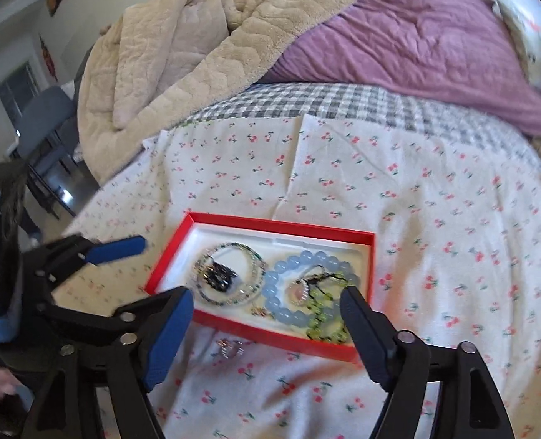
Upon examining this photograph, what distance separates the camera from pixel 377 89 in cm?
39.6

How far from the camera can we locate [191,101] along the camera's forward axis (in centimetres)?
49.1

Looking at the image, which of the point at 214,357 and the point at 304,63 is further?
the point at 304,63

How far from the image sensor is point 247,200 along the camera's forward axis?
0.29 metres

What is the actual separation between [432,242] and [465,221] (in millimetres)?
60

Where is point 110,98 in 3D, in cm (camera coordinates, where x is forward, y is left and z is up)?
(58.6, 53.1, 41.2)

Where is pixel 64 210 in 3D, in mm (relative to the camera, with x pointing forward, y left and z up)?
(1292, 1561, 87)

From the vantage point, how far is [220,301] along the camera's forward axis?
0.18 metres

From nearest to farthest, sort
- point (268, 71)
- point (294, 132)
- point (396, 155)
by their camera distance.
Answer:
point (396, 155), point (294, 132), point (268, 71)

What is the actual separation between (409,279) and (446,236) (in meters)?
0.06

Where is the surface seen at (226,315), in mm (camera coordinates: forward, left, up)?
(170, 34, -73)

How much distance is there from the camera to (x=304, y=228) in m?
0.19

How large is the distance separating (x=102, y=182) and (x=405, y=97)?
2.592 feet

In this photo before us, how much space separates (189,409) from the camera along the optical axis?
0.15m

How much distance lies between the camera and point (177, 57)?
58.9 cm

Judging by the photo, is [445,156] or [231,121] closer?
[445,156]

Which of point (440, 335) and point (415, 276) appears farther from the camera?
point (415, 276)

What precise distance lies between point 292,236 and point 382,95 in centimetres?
36.9

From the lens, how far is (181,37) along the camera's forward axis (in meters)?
0.56

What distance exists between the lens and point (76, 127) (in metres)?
0.83

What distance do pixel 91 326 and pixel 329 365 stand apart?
16.6 cm

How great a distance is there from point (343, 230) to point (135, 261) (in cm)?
25.3

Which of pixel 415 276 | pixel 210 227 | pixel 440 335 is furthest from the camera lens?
pixel 210 227
